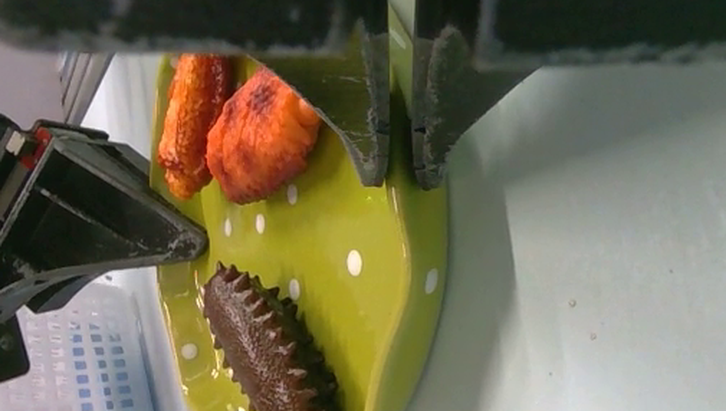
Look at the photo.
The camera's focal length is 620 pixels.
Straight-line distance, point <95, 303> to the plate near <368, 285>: 36.5 centimetres.
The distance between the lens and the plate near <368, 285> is 17.6 centimetres.
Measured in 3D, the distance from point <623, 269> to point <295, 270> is 12.2 centimetres.
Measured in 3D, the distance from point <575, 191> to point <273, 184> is 10.1 centimetres.
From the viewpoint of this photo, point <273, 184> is 19.7 centimetres away.
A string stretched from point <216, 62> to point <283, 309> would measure 9.7 centimetres.
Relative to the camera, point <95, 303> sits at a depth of 47.3 centimetres.
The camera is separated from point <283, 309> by 20.6 centimetres.
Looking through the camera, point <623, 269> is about 11.6 centimetres away.
